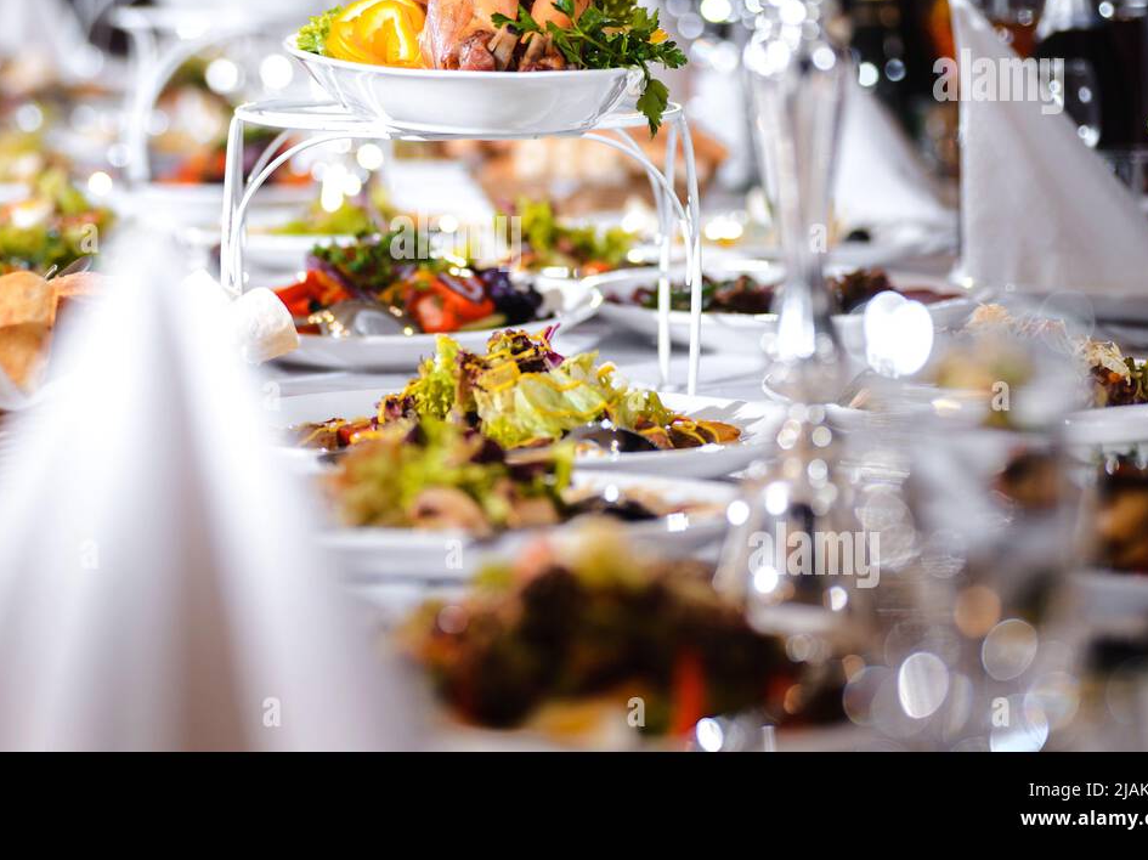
> For the log: distance between the dark wine bottle located at (1080,12) and the white serving bowl located at (471,95)?
About 0.87 m.
